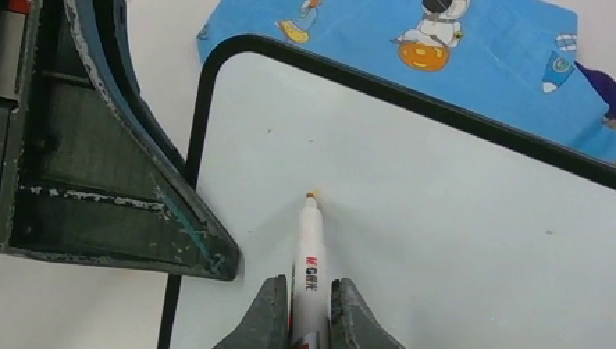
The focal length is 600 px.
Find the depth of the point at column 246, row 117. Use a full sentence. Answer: The camera sees the point at column 246, row 117 at a depth of 21.1 cm.
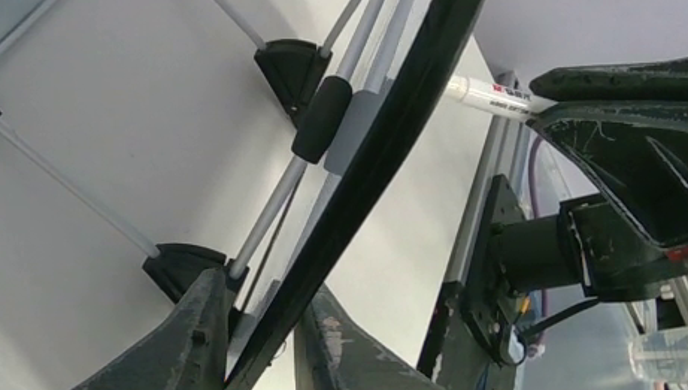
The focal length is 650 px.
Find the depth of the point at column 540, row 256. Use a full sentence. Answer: The camera sees the point at column 540, row 256 at a depth of 56.5 cm.
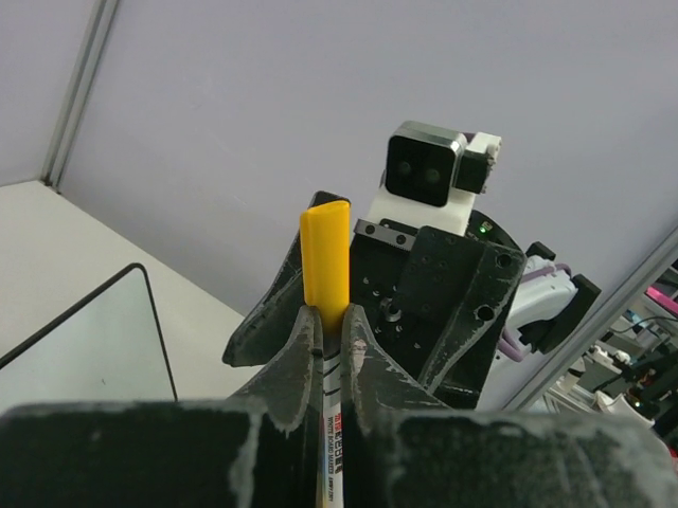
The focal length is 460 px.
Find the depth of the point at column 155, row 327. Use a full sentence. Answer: The camera sees the point at column 155, row 327 at a depth of 52.9 cm.
